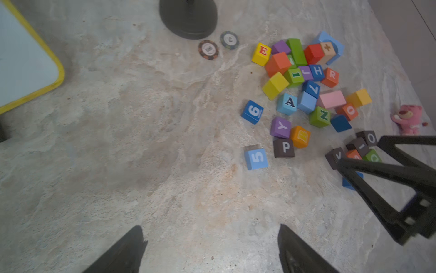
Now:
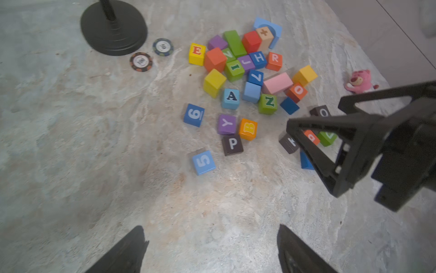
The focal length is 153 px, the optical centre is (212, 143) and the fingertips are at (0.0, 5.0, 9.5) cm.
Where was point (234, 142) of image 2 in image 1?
[287, 147]
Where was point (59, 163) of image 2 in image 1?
[126, 128]
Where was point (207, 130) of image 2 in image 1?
[261, 129]
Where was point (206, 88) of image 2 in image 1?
[266, 89]
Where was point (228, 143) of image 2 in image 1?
[280, 145]
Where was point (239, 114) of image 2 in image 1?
[291, 120]
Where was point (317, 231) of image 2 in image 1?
[350, 249]
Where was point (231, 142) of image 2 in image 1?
[284, 146]
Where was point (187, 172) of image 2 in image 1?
[239, 164]
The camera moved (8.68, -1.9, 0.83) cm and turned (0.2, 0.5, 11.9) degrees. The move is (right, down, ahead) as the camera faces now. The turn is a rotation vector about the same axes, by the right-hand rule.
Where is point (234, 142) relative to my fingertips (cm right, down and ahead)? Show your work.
Same point in image 1: (287, 147)
Lens distortion: small
Corrected for the turn = (287, 147) rotated by (-0.2, -0.5, -11.9) degrees = (285, 132)
Parallax in x = 285 - 234 = 51 px
Pixels from centre = 285 - 212 = 73 px
Depth = (focal length × move right - pixels from centre × move ahead) / parallax = (153 × 8.68 - 73 × 0.83) / 51 = (1328.04 - 60.59) / 51 = 1267.45 / 51 = 24.9 cm
Right of the camera = (x - centre x) × depth / focal length = (234 - 212) × 24.9 / 153 = 3.6 cm
Down from the camera = (y - centre y) × depth / focal length = (142 - 143) × 24.9 / 153 = -0.2 cm
From the fingertips = (right, down, depth) - fingertips = (3.6, -0.2, 24.9) - (0.0, 5.0, 9.5) = (3.6, -5.2, 15.4) cm
Would the fingertips close on that exact spot? no
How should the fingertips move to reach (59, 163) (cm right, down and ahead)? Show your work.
Same point in image 1: (126, 128)
Lens distortion: small
Corrected for the turn = (126, 128) rotated by (-0.2, -0.5, -11.9) degrees = (123, 147)
Parallax in x = 123 - 59 = 64 px
Pixels from centre = 123 - 212 = -89 px
Depth = (focal length × move right - pixels from centre × move ahead) / parallax = (153 × 8.68 - (-89) × 0.83) / 64 = (1328.04 - (-73.87)) / 64 = 1401.91 / 64 = 21.9 cm
Right of the camera ≈ -21.9 cm
Down from the camera ≈ 2.6 cm
From the fingertips = (right, down, depth) - fingertips = (-21.9, 2.6, 21.9) - (0.0, 5.0, 9.5) = (-21.9, -2.4, 12.4) cm
Would the fingertips close on that exact spot? no
